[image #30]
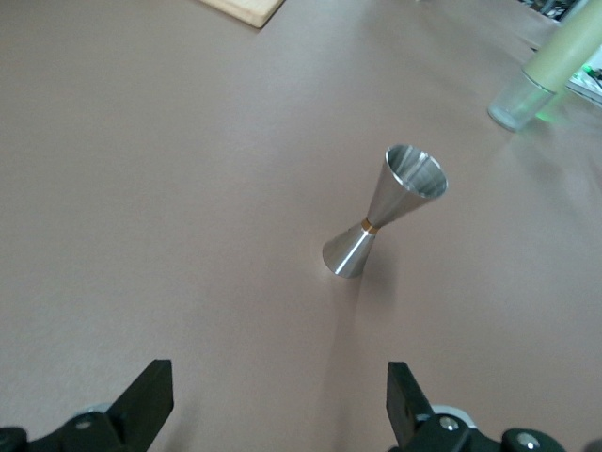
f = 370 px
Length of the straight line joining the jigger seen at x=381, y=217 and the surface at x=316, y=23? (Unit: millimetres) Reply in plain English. The segment joining the jigger seen at x=381, y=217 and the surface at x=316, y=23 has a length of 482 mm.
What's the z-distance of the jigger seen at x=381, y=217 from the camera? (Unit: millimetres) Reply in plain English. In this image, the depth of the jigger seen at x=381, y=217 is roughly 273 mm.
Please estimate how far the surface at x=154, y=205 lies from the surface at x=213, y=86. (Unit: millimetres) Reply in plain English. distance from the surface at x=154, y=205 to the surface at x=213, y=86 is roughly 184 mm
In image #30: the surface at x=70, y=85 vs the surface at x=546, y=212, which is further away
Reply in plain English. Of the surface at x=70, y=85 and the surface at x=546, y=212, the one sitting further away is the surface at x=546, y=212.
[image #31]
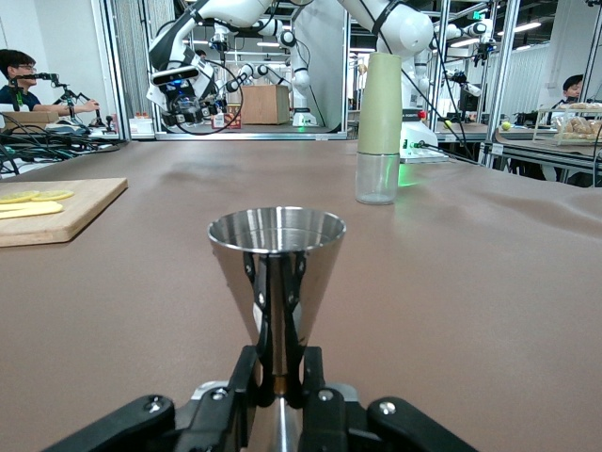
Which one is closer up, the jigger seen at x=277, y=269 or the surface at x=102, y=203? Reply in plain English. Between the jigger seen at x=277, y=269 and the surface at x=102, y=203, the one that comes first in depth is the jigger seen at x=277, y=269.
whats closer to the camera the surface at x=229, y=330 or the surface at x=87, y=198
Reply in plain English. Between the surface at x=229, y=330 and the surface at x=87, y=198, the one more in the foreground is the surface at x=229, y=330.
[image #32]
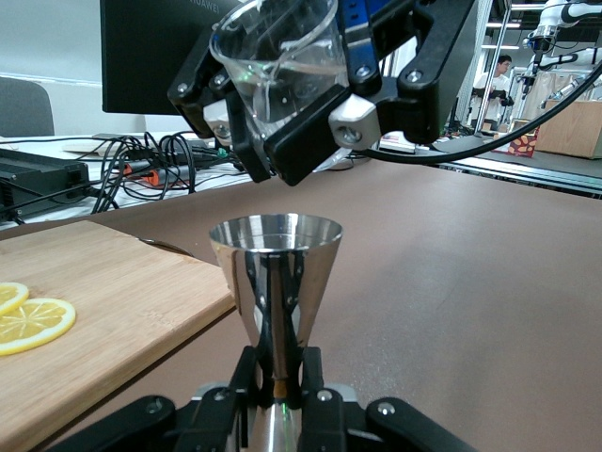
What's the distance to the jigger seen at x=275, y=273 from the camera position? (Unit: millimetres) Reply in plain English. The jigger seen at x=275, y=273 lies at roughly 110 mm from the camera.
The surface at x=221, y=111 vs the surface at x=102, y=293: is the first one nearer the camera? yep
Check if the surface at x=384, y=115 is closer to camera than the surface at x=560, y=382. yep
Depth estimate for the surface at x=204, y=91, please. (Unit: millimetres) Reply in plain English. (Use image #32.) The z-distance from the camera to the surface at x=204, y=91 is 215 mm.
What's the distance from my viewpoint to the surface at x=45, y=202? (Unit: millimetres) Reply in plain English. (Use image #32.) The surface at x=45, y=202 lies at roughly 486 mm from the camera.
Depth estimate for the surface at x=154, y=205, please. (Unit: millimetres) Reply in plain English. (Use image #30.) The range from the camera to the surface at x=154, y=205 is 288 mm.
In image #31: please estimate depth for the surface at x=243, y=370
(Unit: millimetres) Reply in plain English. Seen from the camera, the surface at x=243, y=370 lies at a depth of 137 mm.
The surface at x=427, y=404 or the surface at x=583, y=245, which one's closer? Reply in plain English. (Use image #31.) Looking at the surface at x=583, y=245 and the surface at x=427, y=404, the camera sits closer to the surface at x=427, y=404.
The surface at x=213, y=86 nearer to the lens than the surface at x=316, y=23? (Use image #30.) yep
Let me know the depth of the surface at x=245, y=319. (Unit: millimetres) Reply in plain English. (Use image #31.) The surface at x=245, y=319 appears at a camera distance of 121 mm.
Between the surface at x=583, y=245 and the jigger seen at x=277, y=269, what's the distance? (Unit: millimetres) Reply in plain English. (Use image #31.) The jigger seen at x=277, y=269 lies at a distance from the surface at x=583, y=245 of about 471 mm.
